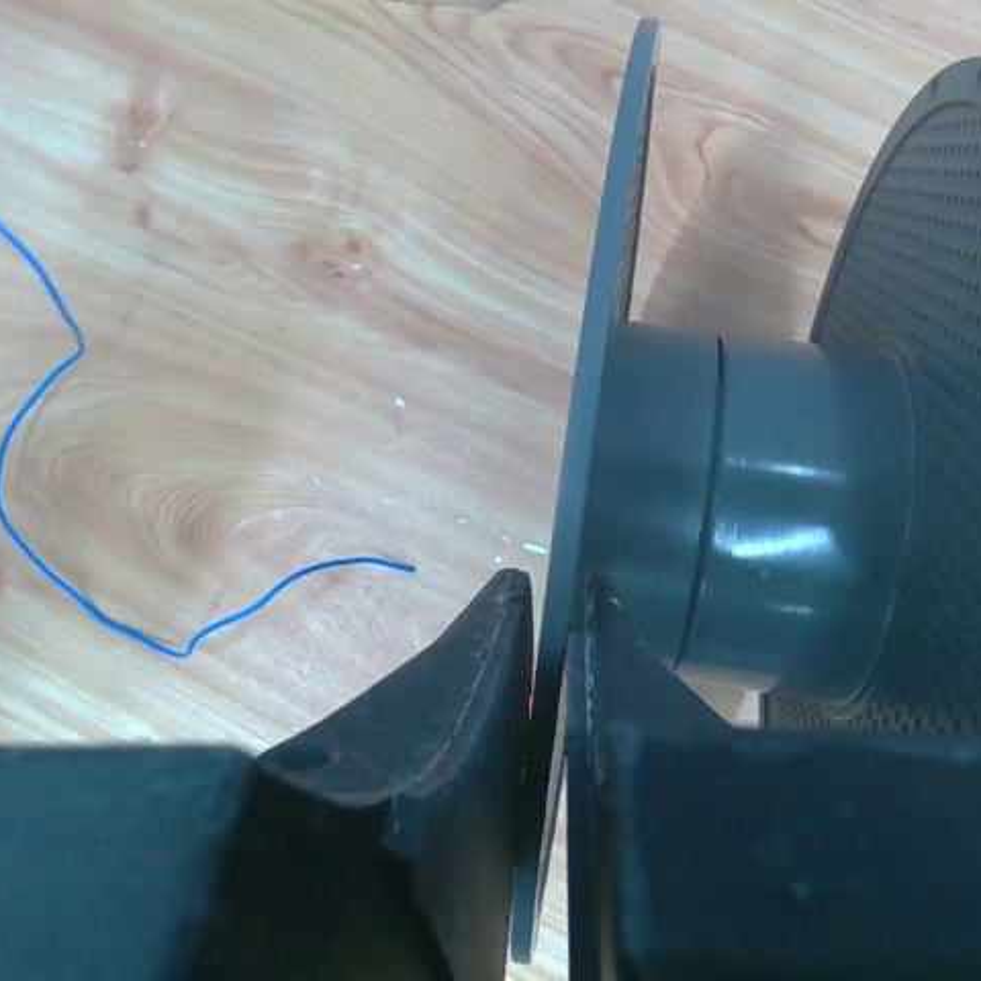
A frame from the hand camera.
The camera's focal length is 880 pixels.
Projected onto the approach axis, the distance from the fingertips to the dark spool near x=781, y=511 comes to 20mm.
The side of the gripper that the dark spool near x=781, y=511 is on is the right.
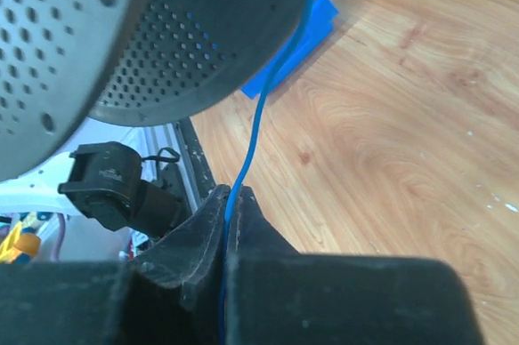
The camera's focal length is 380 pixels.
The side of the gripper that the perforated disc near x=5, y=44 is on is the left.
